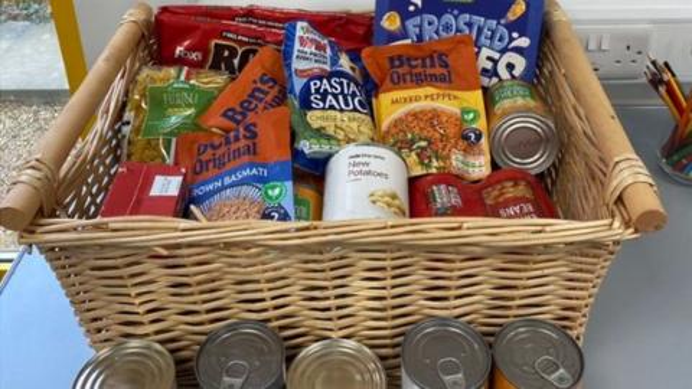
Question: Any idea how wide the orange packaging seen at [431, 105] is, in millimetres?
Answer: 121 millimetres.

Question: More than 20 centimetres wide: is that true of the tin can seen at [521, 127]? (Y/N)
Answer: N.

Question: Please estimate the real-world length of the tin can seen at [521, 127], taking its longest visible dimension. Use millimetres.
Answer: 102 millimetres.

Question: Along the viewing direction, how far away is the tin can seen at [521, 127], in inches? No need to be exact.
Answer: 48 inches.

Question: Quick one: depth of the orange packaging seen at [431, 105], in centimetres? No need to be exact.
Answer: 125 centimetres.

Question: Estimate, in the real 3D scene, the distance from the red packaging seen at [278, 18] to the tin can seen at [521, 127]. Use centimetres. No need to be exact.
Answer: 32 centimetres.

